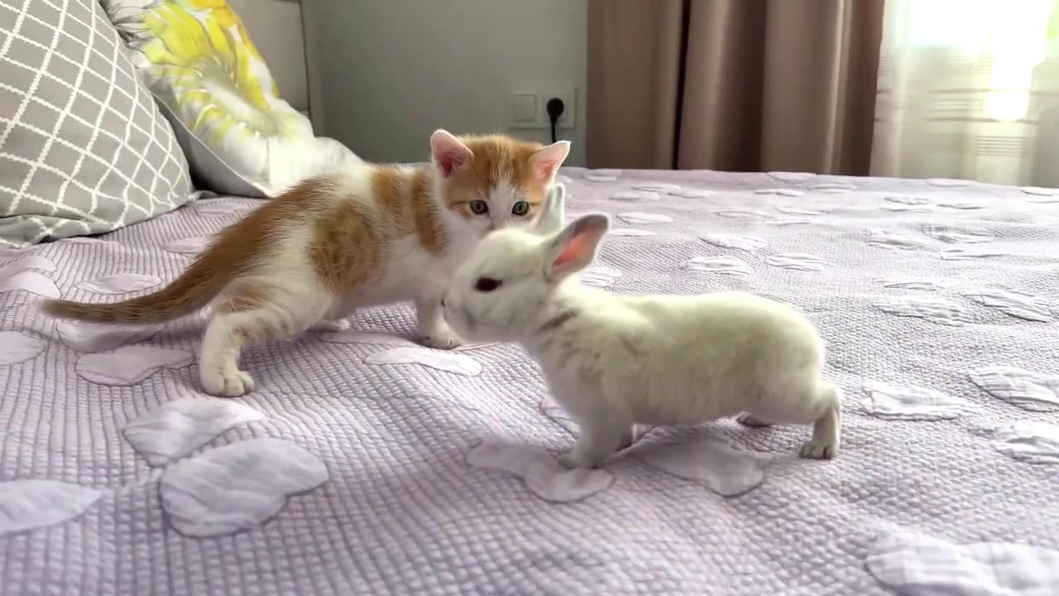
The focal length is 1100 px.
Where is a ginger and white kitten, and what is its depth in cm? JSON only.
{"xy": [343, 249], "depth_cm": 60.7}
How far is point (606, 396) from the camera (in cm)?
44.2
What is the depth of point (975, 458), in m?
0.455
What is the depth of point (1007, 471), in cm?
44.7
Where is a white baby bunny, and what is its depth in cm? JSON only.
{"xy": [639, 343], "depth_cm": 44.6}
